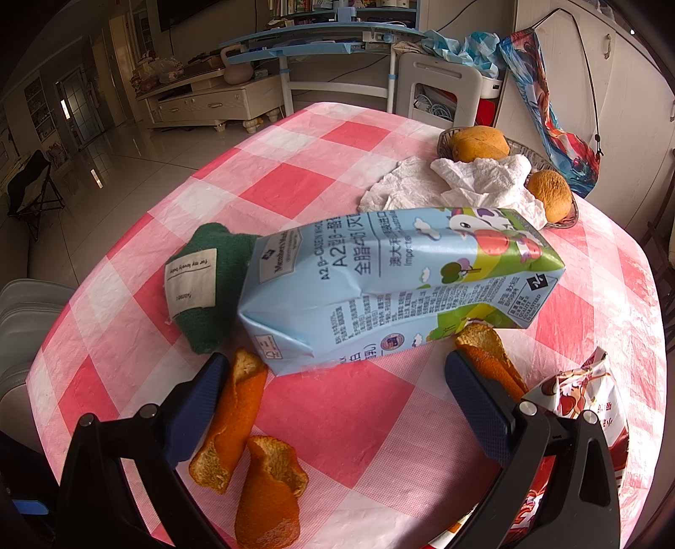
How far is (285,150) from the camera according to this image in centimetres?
19.8

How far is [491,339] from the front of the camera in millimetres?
96

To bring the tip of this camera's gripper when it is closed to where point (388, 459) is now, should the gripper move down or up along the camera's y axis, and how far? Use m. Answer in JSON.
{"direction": "down", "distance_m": 0.028}

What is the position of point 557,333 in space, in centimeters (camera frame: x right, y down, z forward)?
(12.0, 2.6, 10.3)

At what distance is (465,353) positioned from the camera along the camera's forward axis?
0.303 feet

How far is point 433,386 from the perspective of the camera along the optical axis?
9.5 centimetres

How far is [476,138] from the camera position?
15.9cm

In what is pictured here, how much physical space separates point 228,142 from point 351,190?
4.278ft

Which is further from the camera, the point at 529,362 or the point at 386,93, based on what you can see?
the point at 386,93

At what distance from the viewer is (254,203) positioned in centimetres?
16.0

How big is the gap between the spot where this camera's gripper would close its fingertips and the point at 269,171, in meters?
0.14

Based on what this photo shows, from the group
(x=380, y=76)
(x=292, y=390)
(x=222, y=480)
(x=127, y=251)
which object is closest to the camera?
(x=222, y=480)

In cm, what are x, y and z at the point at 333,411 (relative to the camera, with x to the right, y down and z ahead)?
(-0.2, 4.8, 9.1)

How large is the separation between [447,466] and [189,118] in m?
1.85

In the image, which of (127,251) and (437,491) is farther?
(127,251)

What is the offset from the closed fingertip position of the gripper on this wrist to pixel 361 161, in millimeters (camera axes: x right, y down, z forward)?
(17, -131, 54)

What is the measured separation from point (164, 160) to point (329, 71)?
115.1cm

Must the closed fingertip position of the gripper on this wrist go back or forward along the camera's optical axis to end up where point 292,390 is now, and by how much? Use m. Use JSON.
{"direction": "back", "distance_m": 0.033}

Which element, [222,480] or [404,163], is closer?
[222,480]

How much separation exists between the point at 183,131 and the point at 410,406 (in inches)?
77.95

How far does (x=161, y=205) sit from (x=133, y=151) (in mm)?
2057

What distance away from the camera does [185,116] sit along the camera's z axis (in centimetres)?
118.1

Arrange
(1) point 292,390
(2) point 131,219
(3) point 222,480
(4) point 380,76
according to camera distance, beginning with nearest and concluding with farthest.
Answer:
1. (3) point 222,480
2. (1) point 292,390
3. (2) point 131,219
4. (4) point 380,76

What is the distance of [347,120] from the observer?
0.754 ft

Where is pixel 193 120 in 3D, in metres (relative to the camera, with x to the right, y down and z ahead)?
(-0.891, -1.016, 1.193)

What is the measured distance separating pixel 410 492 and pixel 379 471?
0.02 meters

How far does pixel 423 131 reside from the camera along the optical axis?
0.718ft
